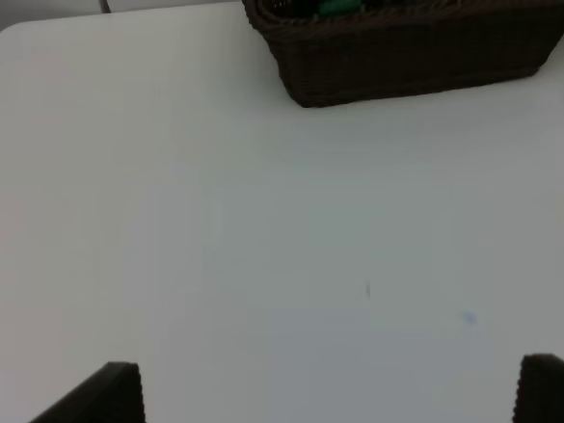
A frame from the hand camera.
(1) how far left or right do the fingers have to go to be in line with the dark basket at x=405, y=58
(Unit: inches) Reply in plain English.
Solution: To line the gripper up with the dark basket, it needs to move 3.0 inches right.
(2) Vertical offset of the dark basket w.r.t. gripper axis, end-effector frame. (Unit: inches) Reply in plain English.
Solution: From the hand camera's perspective, the dark basket is offset from the gripper centerline by 0.7 inches up.
